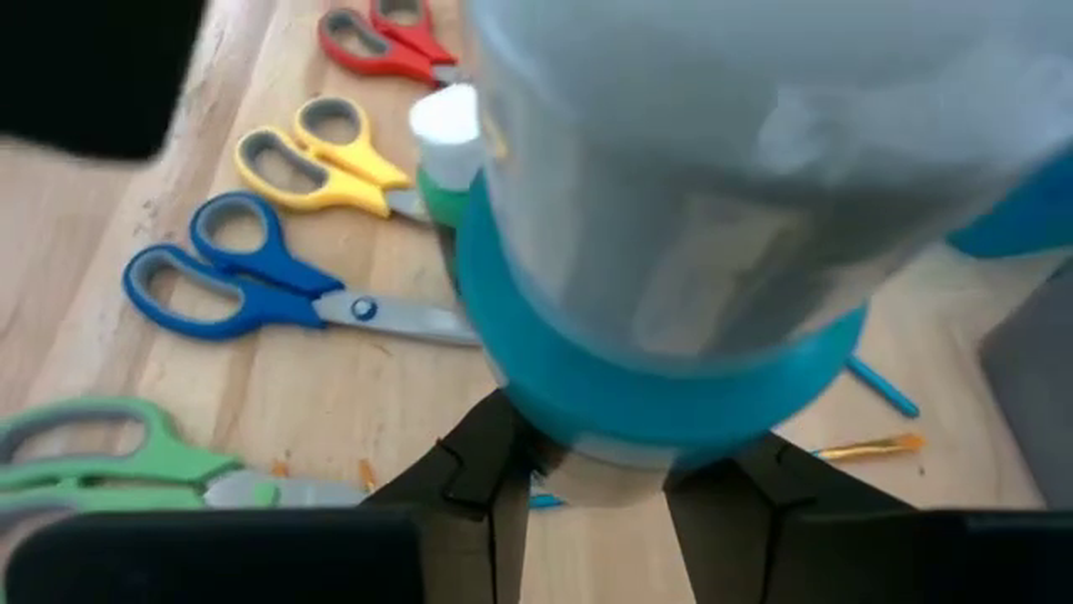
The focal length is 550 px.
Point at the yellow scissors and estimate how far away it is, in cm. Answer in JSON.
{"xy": [356, 177], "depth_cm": 27.5}
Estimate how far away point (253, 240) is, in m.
0.264
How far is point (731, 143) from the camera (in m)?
0.036
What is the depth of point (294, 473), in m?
0.209
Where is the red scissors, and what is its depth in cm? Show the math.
Location: (393, 49)
Opposite edges: (321, 42), (438, 42)
Size in the image = 438 - 321 = 117 px
Physical size: about 7.2 cm
Depth = focal length * physical size / size in the image = 550 * 7.2 / 117 = 33.8 cm
